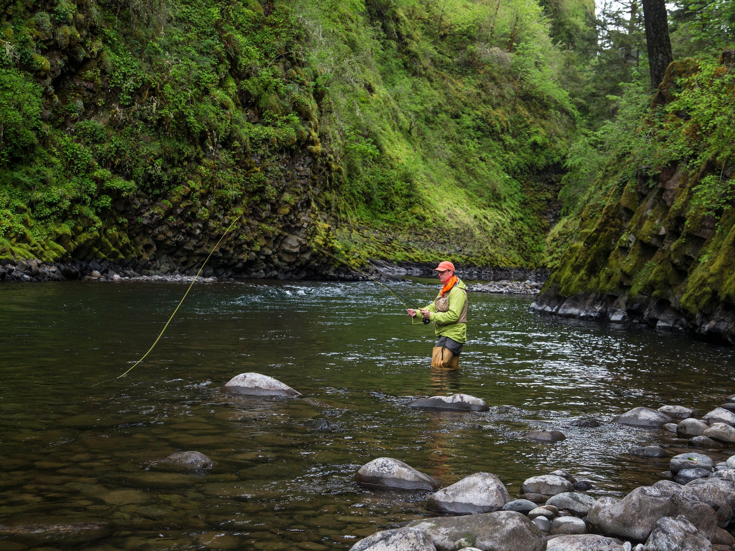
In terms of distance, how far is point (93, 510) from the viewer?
11.0 feet

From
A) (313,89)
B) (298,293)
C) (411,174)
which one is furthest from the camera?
(411,174)

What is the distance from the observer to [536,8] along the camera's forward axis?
5094cm

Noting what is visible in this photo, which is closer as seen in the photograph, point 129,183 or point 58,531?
point 58,531

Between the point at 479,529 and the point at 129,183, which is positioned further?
the point at 129,183

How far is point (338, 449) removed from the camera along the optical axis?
15.7 ft

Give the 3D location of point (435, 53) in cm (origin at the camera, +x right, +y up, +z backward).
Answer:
(547, 1776, -4676)

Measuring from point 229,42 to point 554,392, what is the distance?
21535 mm

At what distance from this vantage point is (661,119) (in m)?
16.0

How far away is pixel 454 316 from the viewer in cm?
872

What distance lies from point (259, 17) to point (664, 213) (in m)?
19.4

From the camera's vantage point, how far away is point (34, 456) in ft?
13.6

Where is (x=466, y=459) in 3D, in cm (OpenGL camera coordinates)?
(80, -150, -473)

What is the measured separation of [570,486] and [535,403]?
113 inches

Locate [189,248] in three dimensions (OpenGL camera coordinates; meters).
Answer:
(-6.62, 0.99, -21.56)

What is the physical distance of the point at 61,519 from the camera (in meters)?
3.22

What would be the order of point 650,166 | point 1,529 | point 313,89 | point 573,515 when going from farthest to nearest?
point 313,89
point 650,166
point 573,515
point 1,529

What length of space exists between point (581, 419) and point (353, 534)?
367cm

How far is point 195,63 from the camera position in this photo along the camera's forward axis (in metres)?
22.5

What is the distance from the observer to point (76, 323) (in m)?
10.1

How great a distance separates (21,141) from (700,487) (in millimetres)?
19346

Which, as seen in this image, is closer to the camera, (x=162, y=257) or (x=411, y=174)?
(x=162, y=257)

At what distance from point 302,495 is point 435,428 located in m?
2.07
